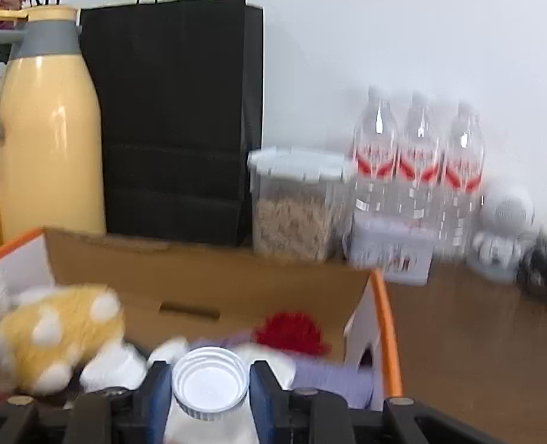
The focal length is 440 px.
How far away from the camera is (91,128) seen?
484 mm

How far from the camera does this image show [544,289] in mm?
523

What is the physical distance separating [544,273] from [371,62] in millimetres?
387

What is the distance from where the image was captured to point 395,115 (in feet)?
1.93

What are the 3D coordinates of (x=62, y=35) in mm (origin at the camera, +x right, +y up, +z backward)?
(-236, 226, -438)

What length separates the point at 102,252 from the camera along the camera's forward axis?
1.311 feet

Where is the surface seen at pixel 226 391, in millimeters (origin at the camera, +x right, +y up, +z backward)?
(-15, -57, -140)

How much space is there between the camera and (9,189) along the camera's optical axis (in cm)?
44.9

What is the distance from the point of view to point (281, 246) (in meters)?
0.55

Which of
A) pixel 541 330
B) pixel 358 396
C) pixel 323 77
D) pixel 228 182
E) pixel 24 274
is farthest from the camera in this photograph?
pixel 323 77

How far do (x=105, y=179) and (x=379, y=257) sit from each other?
38.7 cm

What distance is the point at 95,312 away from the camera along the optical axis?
27.2 cm

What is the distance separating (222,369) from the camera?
14.7 centimetres

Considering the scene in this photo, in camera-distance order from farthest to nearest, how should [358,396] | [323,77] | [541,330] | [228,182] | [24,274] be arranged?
[323,77] > [228,182] > [541,330] > [24,274] > [358,396]

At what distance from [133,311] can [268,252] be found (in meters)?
0.21

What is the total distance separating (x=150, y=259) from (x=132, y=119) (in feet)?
0.84

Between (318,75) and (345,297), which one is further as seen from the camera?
(318,75)

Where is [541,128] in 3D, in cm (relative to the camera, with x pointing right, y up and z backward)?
(40.8, 14.9, -56.2)

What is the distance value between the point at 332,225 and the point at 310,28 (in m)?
0.29

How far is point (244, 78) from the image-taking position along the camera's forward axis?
20.28 inches

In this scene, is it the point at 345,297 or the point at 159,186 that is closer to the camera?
the point at 345,297

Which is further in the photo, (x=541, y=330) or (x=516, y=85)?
(x=516, y=85)

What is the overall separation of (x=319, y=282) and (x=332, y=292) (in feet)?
0.05
